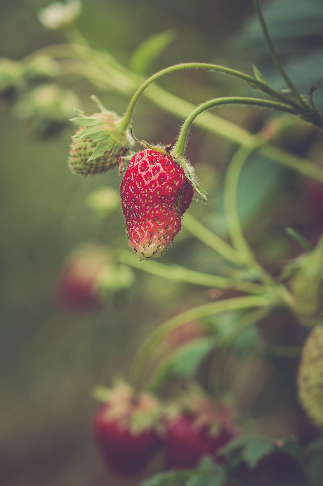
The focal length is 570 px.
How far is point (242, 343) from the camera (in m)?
0.221
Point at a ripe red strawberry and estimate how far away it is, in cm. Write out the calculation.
Pixel: (154, 201)
Endpoints: (149, 259), (157, 147)
Size in the image = sqrt((157 - 149)^2 + (259 - 147)^2) = 112 px
Physical size ≈ 2.9 cm
Distance from the camera = focal length * physical size / size in the image = 570 * 2.9 / 112 = 14.8 cm
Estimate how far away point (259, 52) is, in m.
0.220
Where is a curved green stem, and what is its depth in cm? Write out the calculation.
Pixel: (206, 67)
Endpoints: (136, 90), (307, 108)
Size in the image = sqrt((307 - 136)^2 + (108 - 90)^2) = 172 px
Physical size ≈ 4.4 cm
Distance from the camera = focal length * physical size / size in the image = 570 * 4.4 / 172 = 14.6 cm
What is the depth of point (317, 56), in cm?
20.7
